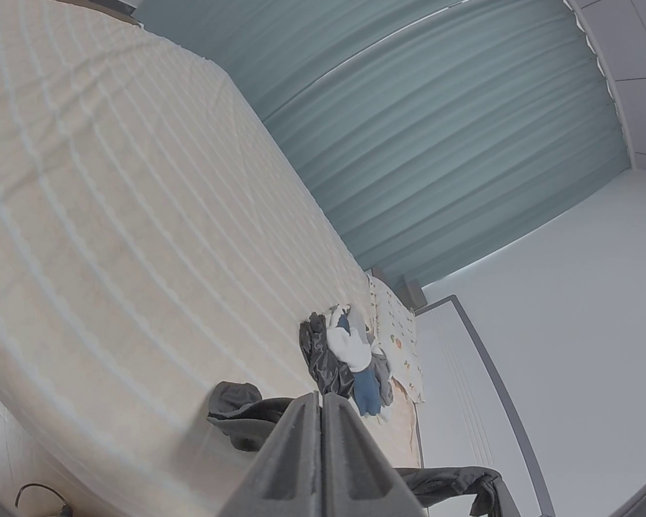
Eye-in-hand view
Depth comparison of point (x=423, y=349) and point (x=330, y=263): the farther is point (x=423, y=349).
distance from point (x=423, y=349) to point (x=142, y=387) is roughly 4.7 ft
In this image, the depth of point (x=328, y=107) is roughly 5.1 ft.
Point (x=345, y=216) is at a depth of 6.0 ft.
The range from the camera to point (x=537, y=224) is 5.4 ft.
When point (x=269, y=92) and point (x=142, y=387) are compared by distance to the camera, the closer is point (x=142, y=387).
